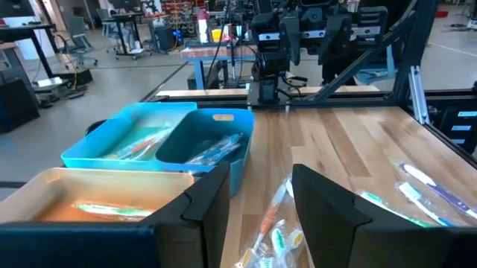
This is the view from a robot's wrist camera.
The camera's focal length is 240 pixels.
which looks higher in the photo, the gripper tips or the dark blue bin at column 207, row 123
the dark blue bin at column 207, row 123

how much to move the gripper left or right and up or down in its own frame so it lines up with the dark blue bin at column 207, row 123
left: 3.3 inches, down: 4.1 inches

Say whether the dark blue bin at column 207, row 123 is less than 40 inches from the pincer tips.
yes

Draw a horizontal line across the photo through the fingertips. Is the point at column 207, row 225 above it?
no

